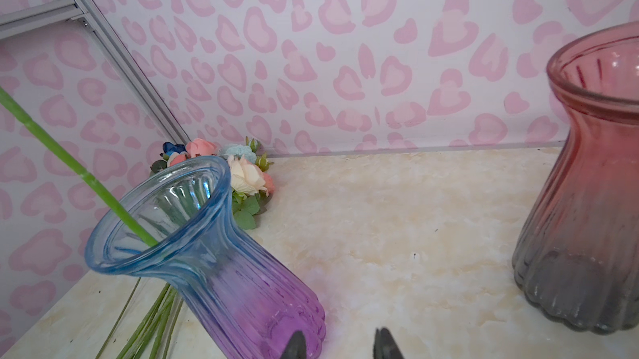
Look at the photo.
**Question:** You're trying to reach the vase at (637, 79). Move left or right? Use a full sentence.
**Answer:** To bring the tool in line with the vase at (637, 79), nudge it right.

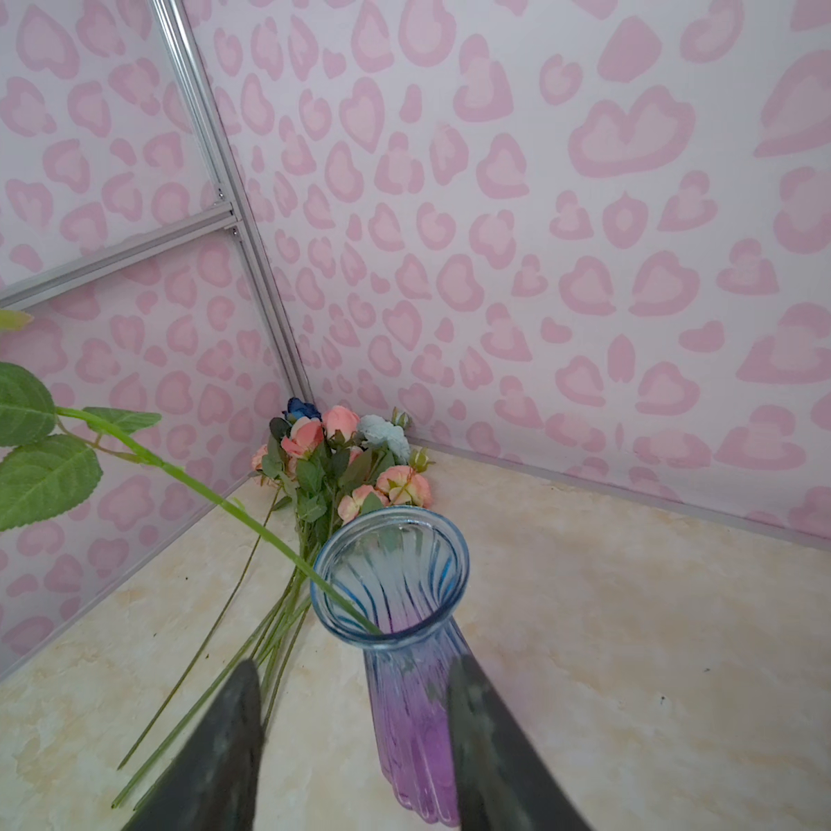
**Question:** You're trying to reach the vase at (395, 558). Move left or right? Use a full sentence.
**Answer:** To bring the tool in line with the vase at (395, 558), nudge it right.

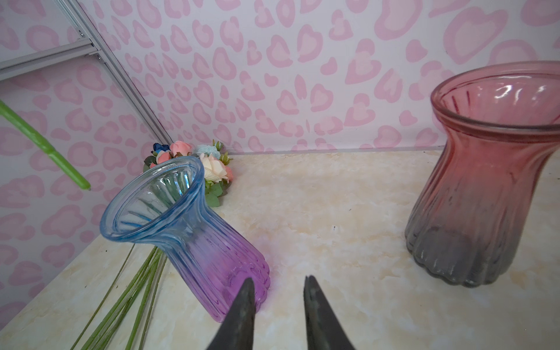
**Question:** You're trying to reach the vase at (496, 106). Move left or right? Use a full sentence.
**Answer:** To bring the tool in line with the vase at (496, 106), nudge it right.

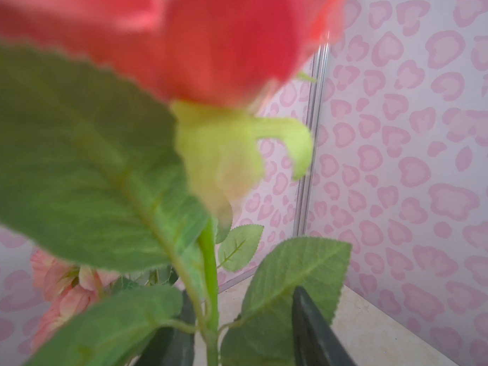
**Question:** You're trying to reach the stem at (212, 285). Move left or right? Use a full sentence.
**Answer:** To bring the tool in line with the stem at (212, 285), nudge it left.

